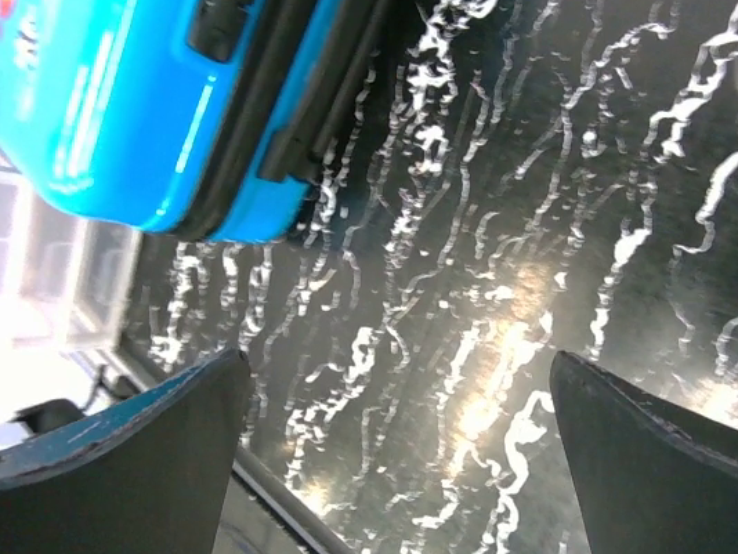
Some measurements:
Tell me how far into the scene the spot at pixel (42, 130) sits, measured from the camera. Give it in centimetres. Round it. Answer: It's about 41cm away.
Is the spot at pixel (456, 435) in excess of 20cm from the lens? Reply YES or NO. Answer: YES
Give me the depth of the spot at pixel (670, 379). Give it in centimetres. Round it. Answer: The spot at pixel (670, 379) sits about 34cm away.
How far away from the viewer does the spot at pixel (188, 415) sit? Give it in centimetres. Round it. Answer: 11cm.
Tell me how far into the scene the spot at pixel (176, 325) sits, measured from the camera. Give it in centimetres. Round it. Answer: It's 71cm away.
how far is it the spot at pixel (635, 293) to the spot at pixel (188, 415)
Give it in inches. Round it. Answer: 13in
